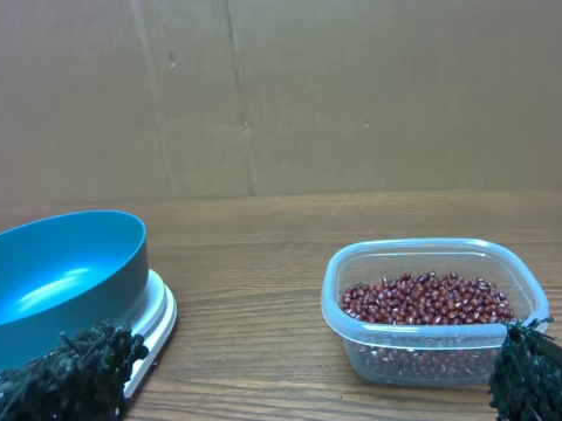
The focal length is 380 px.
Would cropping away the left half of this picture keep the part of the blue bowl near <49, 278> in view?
No.
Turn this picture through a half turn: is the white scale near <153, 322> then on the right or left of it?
Right.
